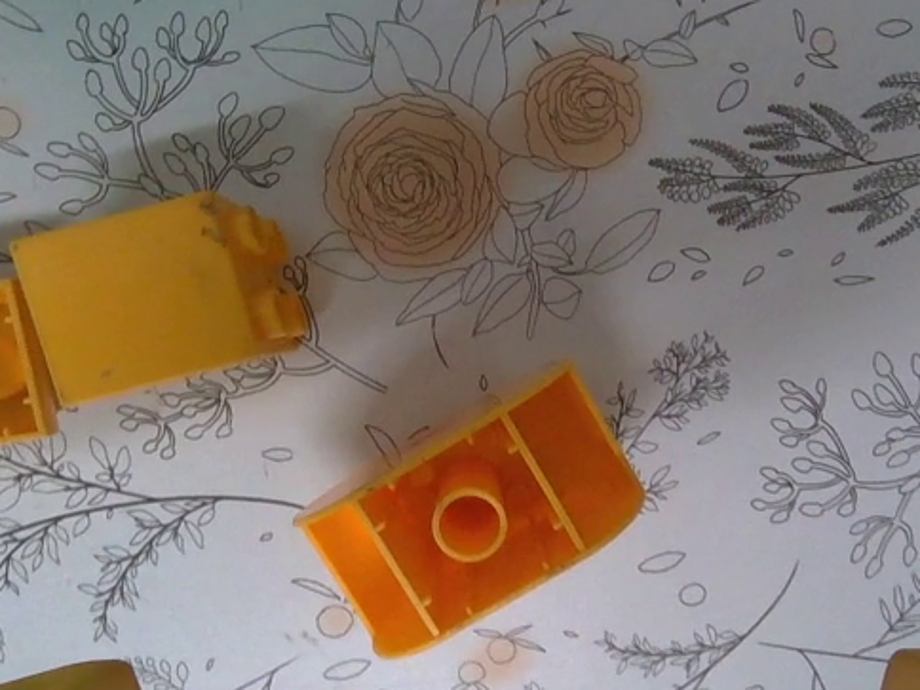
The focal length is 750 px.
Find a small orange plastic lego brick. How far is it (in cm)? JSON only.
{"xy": [497, 502], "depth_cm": 13.1}
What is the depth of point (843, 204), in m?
0.170
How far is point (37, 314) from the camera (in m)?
0.135
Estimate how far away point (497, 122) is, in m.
0.165
